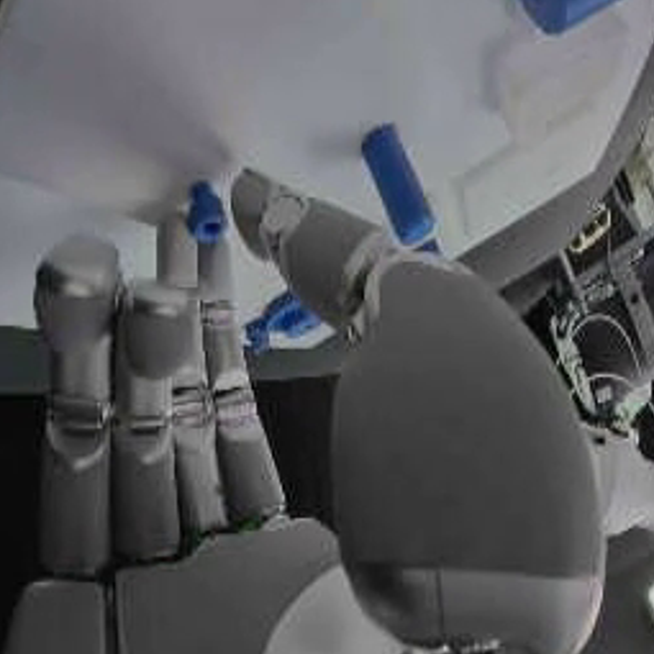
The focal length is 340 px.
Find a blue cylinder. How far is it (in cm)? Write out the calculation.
Location: (401, 191)
Edges: (374, 129), (420, 240)
Apparent size = sqrt((420 - 374)^2 + (240 - 129)^2) = 120 px
Actual size: about 4.1 cm
Depth = focal length * actual size / apparent size = 340 * 4.1 / 120 = 11.6 cm
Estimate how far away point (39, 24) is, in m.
0.056
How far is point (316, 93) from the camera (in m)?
0.110
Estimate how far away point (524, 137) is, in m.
0.154
